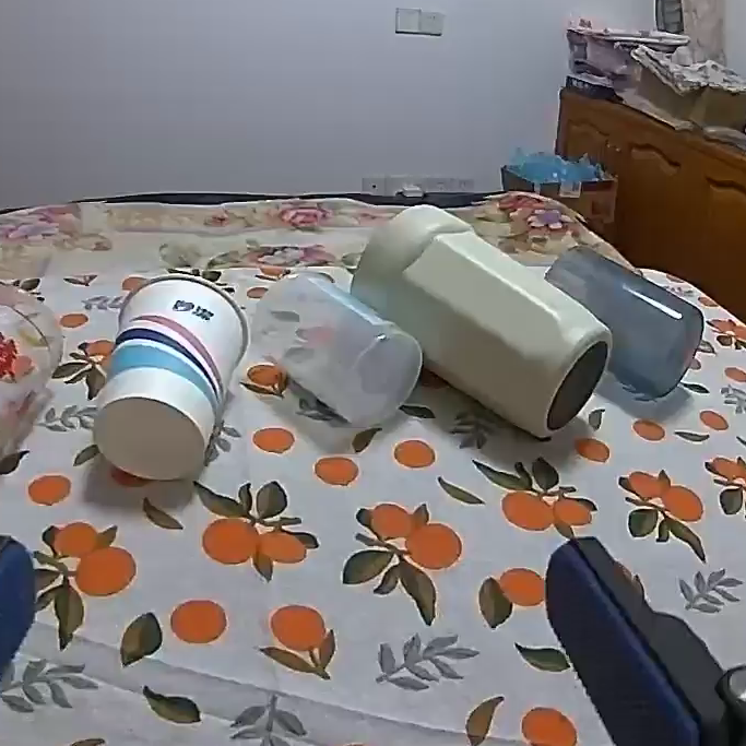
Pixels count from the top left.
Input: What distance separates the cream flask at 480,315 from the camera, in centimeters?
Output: About 33.0 cm.
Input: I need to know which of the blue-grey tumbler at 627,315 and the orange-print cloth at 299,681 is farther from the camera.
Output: The blue-grey tumbler lies farther out.
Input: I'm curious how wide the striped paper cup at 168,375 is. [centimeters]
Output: Looks like 5.7 cm.
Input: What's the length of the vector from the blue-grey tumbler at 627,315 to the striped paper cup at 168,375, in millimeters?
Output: I'd say 271 mm.
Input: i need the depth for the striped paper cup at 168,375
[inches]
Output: That's 11.2 in.
